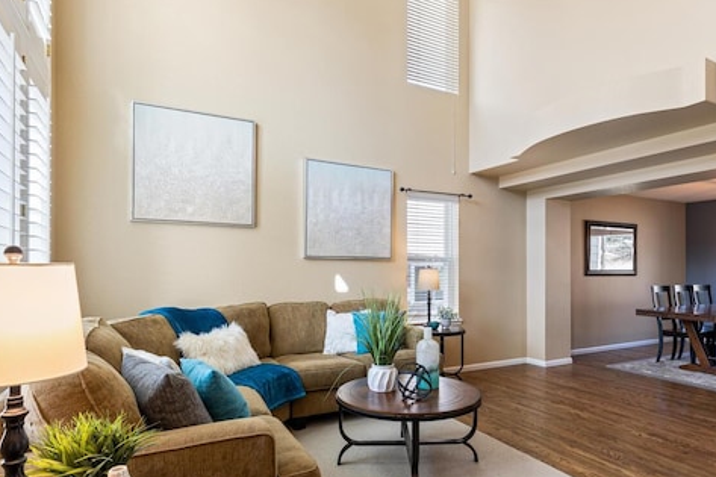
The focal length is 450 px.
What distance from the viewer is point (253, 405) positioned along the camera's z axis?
262cm

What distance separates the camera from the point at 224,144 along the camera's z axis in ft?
14.3

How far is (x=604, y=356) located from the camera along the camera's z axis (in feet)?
20.8

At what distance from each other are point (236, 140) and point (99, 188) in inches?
48.4

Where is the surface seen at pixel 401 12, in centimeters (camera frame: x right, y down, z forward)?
(54, -265, 543)

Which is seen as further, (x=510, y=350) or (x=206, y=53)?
(x=510, y=350)

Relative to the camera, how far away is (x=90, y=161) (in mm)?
3909

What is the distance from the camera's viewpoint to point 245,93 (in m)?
4.53

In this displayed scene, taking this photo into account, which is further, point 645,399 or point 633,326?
point 633,326

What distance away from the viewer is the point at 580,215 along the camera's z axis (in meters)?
6.76

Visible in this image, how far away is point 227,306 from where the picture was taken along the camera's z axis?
4.15m

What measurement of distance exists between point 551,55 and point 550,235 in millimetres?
2306

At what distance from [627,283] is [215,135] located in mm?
6811

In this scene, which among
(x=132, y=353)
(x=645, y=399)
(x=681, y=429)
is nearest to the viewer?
(x=132, y=353)

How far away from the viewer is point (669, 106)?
3.27 metres

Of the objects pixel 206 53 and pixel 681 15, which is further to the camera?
pixel 206 53

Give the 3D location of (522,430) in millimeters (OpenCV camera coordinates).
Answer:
(1317, 1533, 3390)

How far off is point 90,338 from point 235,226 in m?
2.29

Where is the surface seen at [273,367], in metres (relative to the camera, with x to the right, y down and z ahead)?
(-0.66, 1.03, 3.55)

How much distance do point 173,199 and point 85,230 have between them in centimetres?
72

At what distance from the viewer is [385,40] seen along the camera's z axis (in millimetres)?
5306

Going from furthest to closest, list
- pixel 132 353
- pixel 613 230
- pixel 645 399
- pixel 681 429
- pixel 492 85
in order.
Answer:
pixel 613 230
pixel 492 85
pixel 645 399
pixel 681 429
pixel 132 353

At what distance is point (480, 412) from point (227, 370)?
2203 millimetres
